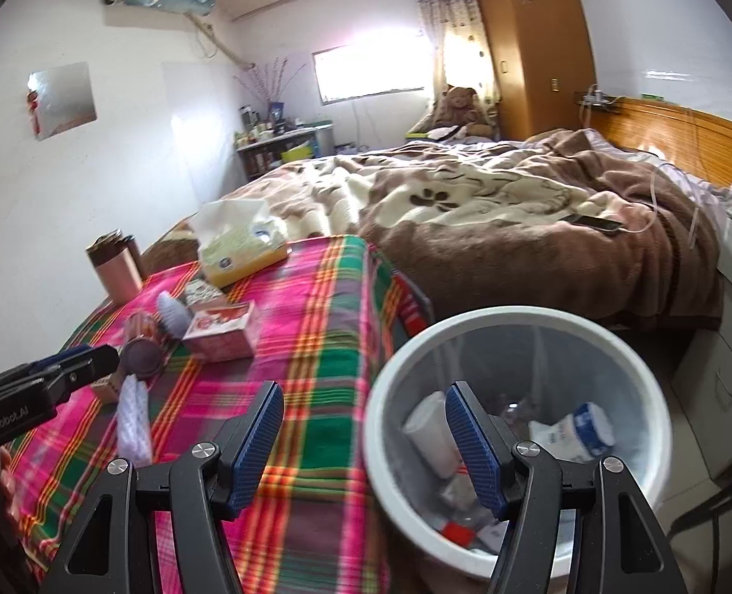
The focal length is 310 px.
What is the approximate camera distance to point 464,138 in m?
2.036

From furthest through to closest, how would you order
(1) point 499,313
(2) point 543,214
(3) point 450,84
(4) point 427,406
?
(3) point 450,84 > (2) point 543,214 > (1) point 499,313 > (4) point 427,406

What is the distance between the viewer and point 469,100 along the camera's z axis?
206.2cm

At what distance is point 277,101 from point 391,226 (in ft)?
8.229

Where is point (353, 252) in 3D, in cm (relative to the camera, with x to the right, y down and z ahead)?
(-1.8, -6.5, 45.6)

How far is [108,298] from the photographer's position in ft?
1.702

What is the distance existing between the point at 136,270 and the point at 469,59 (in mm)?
2671

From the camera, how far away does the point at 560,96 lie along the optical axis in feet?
4.521

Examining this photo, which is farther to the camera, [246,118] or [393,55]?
[246,118]

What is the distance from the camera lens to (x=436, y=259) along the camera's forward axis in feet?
1.859

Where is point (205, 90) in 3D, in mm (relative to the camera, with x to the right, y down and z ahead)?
(-1200, -1581, 1768)

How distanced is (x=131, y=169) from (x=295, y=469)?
182.9cm

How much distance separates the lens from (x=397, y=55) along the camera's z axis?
2062 mm

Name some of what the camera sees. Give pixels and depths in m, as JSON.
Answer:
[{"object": "bed", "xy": [521, 226], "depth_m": 0.586}, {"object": "white bin", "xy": [516, 323], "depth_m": 0.280}]

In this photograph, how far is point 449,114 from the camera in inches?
85.34

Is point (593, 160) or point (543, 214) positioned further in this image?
point (593, 160)

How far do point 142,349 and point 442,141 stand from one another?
231.8 centimetres

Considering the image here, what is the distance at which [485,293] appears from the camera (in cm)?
53.2
